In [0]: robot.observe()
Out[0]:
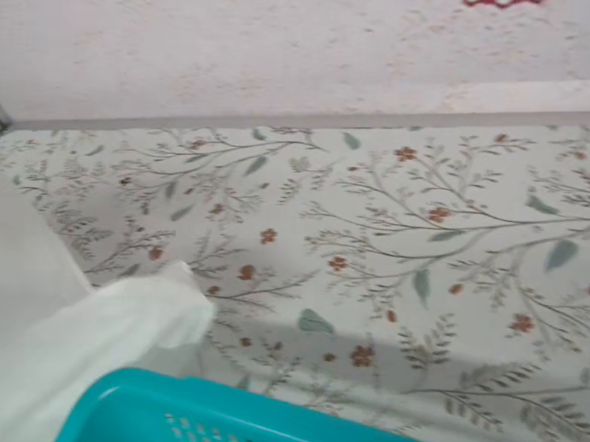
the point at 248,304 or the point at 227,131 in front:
point at 248,304
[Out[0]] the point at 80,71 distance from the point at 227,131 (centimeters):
24.3
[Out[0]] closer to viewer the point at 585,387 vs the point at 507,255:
point at 585,387
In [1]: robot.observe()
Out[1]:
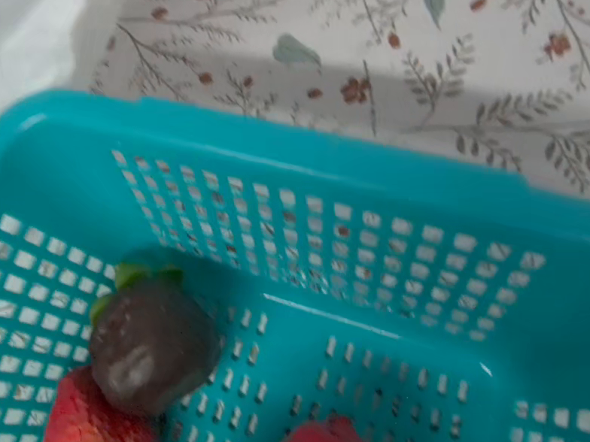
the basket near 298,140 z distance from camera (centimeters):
17.8
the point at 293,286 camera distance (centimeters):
25.1
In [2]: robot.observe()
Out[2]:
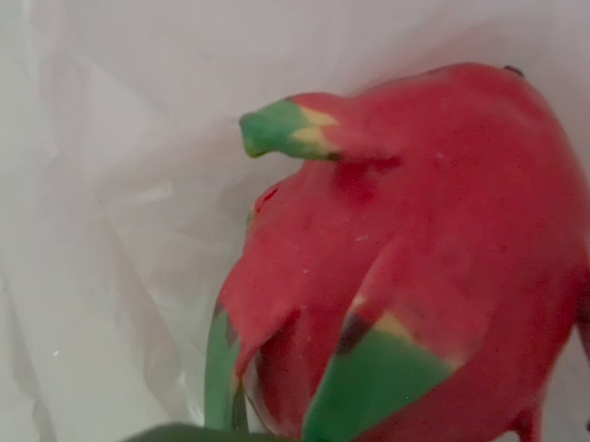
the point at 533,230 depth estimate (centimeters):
11.3
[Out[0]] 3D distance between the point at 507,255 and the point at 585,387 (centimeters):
10.0
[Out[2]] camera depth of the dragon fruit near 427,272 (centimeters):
10.0
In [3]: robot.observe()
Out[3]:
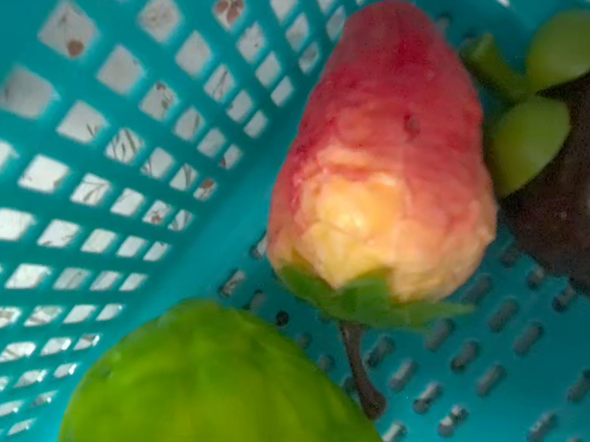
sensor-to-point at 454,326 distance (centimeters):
14.8
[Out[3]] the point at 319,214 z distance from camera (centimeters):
9.2
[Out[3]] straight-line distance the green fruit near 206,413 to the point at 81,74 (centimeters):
5.7
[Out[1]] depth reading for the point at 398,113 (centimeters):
29.2
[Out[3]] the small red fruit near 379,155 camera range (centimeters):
9.0
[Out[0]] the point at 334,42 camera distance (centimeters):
51.9
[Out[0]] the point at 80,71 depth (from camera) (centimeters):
65.6
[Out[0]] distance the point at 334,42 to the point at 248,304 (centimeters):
26.4
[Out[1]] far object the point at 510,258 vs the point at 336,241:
point at 336,241
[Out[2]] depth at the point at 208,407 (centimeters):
11.4
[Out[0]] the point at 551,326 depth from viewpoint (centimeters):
35.6
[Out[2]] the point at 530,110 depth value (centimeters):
12.9
